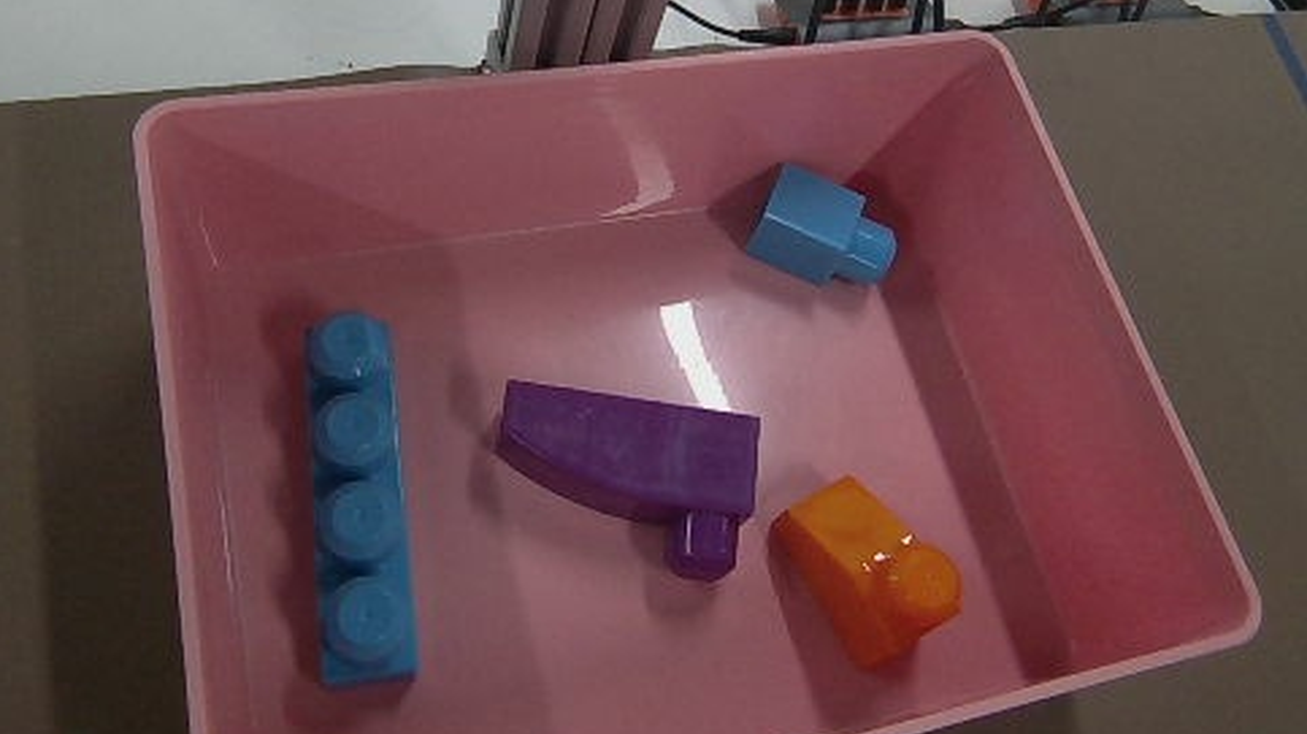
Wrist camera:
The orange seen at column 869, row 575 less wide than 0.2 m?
Yes.
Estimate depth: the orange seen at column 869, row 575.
That's 44.6 cm.
